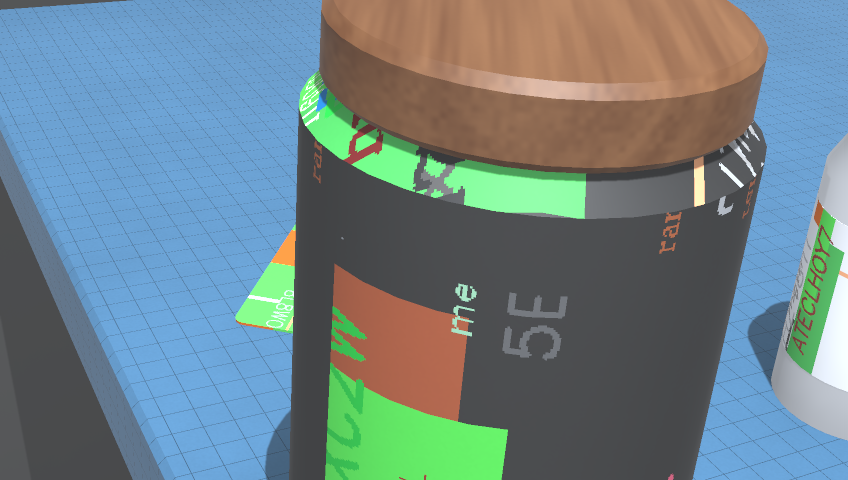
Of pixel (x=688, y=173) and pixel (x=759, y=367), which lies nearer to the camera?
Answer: pixel (x=688, y=173)
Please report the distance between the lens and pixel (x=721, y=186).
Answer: about 19.7 cm
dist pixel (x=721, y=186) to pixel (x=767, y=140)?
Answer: about 33.5 cm
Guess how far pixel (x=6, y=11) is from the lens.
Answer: about 58.8 cm
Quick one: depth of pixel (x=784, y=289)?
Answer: about 40.1 cm
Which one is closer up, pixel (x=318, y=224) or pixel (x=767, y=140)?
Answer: pixel (x=318, y=224)
